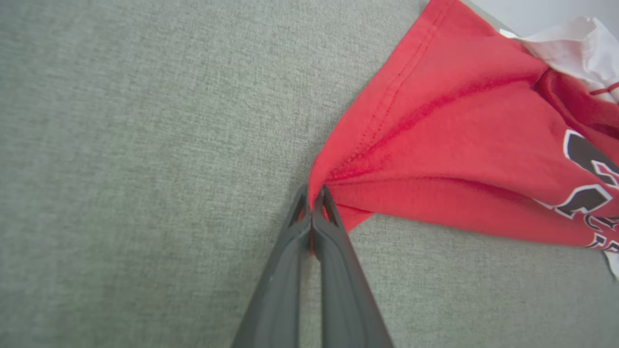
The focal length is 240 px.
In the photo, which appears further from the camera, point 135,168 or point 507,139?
point 507,139

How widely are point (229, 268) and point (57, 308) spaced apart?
0.05 meters

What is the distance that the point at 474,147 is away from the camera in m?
0.13

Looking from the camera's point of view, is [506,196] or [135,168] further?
[506,196]

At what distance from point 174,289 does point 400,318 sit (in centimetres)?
9.2

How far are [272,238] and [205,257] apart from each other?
0.02 m

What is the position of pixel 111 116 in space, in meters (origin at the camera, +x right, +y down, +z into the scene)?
(-0.067, -0.017, 0.079)

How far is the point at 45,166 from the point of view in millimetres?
69

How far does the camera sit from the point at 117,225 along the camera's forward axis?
0.07 m

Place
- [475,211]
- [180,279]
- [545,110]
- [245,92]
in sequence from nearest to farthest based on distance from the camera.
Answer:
1. [180,279]
2. [245,92]
3. [475,211]
4. [545,110]

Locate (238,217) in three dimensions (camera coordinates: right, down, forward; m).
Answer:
(-0.025, 0.019, 0.085)

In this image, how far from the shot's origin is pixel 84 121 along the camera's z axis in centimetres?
7.6

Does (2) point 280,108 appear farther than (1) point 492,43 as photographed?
No

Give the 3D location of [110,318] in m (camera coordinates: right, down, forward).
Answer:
(-0.060, 0.046, 0.068)

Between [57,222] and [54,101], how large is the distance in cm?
4.0

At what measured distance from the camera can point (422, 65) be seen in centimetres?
13.9

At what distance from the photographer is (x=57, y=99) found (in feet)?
0.24

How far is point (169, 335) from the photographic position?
0.236 ft

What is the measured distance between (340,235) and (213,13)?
11.1 cm

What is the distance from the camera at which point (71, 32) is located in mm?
81

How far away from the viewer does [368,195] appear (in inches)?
4.10

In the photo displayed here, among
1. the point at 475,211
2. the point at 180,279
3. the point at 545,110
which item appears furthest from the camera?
the point at 545,110

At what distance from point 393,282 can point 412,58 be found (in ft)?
0.41
